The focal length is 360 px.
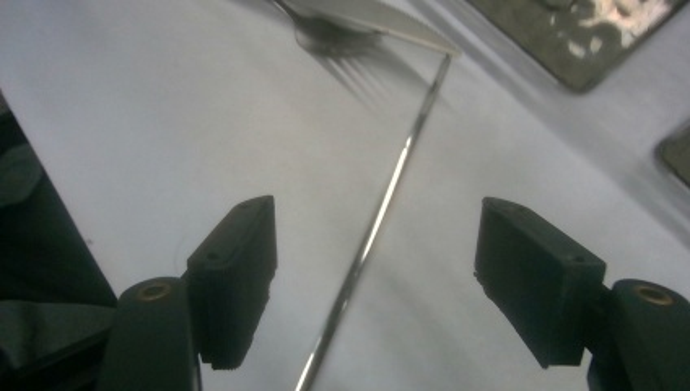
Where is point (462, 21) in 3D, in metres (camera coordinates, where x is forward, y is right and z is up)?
(0.204, 0.069, 0.100)

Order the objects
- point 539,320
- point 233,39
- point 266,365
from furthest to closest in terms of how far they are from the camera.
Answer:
point 233,39
point 266,365
point 539,320

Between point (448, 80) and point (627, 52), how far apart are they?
100 mm

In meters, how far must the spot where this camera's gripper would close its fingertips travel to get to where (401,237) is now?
0.06

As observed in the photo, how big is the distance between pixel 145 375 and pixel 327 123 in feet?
0.51

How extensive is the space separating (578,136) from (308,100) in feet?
0.47

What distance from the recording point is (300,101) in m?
0.19

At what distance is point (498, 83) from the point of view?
19.2cm

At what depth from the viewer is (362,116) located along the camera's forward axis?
7.45 inches

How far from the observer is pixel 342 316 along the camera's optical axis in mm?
161

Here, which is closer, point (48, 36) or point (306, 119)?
point (306, 119)

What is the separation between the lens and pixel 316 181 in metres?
0.18

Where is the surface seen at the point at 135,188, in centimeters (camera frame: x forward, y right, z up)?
(18.1, -10.7, 0.4)

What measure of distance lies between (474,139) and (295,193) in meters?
0.10

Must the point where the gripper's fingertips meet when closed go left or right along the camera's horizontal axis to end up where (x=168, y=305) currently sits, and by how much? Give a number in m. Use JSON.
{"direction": "left", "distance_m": 0.040}

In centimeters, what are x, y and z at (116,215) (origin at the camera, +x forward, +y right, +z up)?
(17.7, -11.5, -1.0)

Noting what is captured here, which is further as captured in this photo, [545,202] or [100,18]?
[100,18]

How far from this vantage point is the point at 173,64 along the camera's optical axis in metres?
0.20

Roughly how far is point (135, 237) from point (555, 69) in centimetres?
23.5

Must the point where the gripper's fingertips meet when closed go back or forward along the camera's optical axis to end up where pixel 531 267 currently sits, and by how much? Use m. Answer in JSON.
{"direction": "back", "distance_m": 0.036}

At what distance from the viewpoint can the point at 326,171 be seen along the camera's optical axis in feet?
0.59

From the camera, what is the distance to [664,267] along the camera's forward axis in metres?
0.16

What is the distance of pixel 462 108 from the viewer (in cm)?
18.9

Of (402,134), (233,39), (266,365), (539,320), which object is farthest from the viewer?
(233,39)

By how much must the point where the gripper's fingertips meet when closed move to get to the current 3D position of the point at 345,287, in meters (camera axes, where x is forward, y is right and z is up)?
(0.052, -0.008, -0.036)

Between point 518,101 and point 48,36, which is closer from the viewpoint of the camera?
point 518,101

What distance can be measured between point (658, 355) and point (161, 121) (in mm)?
212
